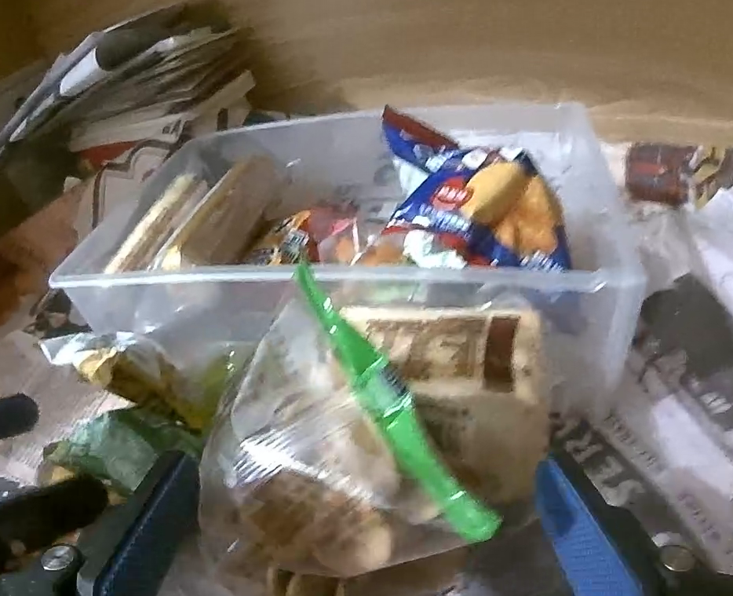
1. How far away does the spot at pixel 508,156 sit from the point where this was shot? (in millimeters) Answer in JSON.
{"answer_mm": 173}
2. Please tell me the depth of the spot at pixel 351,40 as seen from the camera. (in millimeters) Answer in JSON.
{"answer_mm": 360}
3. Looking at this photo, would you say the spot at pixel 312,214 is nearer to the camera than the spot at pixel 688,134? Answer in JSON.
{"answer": true}
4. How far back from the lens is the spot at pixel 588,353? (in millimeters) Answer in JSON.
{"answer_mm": 151}
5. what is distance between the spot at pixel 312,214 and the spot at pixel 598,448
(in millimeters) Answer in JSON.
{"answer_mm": 188}
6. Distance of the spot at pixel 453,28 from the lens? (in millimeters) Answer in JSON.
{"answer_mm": 331}
